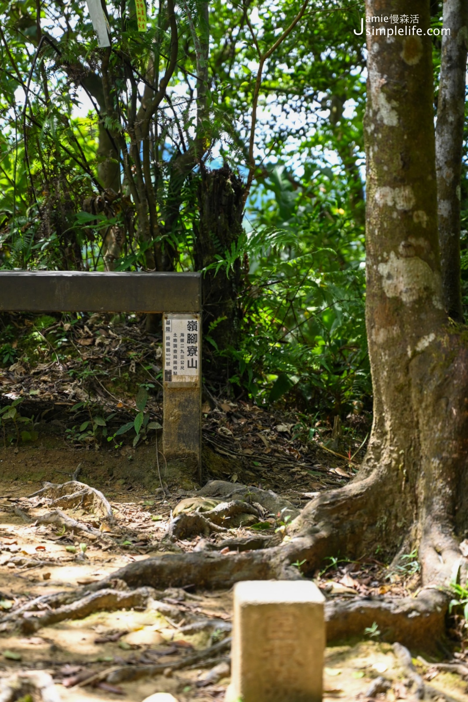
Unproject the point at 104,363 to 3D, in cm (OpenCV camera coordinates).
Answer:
(-137, 14, 685)

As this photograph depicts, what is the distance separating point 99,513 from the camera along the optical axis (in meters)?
4.84

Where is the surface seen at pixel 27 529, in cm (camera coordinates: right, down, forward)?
(-142, 123, 443)

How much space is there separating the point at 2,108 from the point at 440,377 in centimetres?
634

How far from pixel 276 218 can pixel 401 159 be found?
25.7 feet

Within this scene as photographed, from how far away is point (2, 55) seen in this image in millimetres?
7641

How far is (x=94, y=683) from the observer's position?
8.32 feet

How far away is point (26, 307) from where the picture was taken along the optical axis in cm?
553

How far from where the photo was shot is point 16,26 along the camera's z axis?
27.6ft

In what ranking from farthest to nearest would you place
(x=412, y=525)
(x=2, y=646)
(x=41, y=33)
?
1. (x=41, y=33)
2. (x=412, y=525)
3. (x=2, y=646)

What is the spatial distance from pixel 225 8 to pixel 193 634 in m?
10.2

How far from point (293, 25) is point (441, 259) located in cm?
336

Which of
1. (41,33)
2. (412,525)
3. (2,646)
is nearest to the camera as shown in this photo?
(2,646)

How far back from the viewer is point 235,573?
3.53 meters

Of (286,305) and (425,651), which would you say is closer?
(425,651)

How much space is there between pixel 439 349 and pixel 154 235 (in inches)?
163

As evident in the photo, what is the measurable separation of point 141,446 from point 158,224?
8.41 feet

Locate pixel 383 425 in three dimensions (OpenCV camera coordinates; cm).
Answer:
(90, 45, 388)

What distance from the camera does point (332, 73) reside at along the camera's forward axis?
36.5 feet

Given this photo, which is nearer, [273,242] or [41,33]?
[273,242]

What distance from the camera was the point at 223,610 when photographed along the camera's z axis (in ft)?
10.8

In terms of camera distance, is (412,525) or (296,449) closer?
(412,525)

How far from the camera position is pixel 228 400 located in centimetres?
709
